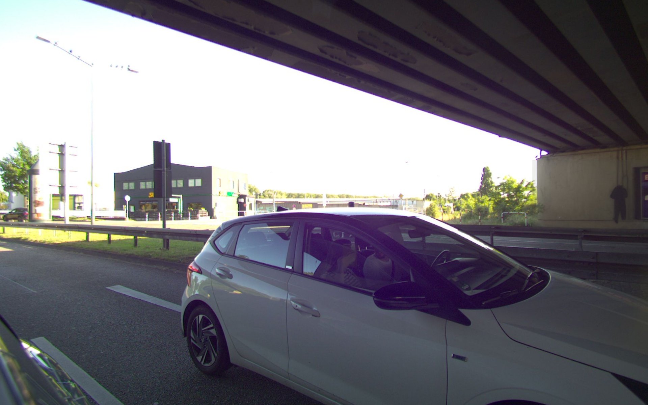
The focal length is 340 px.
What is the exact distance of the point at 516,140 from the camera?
18404 mm

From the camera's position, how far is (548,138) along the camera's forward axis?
1785 centimetres

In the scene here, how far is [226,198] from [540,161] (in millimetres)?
41274

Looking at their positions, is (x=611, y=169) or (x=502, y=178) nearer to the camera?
(x=611, y=169)

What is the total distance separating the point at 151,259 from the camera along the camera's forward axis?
9.00 m

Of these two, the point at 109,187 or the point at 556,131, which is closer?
the point at 556,131

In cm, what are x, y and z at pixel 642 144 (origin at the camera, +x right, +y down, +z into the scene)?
(1789, -307, 1864)

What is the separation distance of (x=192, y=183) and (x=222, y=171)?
14.7ft

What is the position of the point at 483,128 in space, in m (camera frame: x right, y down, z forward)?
(7.59, -3.27, 15.52)

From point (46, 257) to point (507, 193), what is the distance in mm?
53501

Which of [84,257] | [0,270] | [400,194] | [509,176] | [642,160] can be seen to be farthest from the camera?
[509,176]

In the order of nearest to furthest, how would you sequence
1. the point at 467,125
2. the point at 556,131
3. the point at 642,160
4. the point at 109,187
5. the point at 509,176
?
the point at 467,125 < the point at 556,131 < the point at 642,160 < the point at 509,176 < the point at 109,187

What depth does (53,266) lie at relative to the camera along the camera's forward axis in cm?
910

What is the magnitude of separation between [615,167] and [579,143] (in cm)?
227

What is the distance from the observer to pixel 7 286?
6.72 metres

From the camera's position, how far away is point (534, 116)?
539 inches

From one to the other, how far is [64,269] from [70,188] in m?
16.0

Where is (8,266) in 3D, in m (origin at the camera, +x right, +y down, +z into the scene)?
(-8.41, 1.73, 9.13)

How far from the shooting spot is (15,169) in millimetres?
42320

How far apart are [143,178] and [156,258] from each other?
47.9 meters

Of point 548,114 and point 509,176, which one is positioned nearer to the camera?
point 548,114

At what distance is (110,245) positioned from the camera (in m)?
12.1

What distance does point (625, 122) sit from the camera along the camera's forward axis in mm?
14950
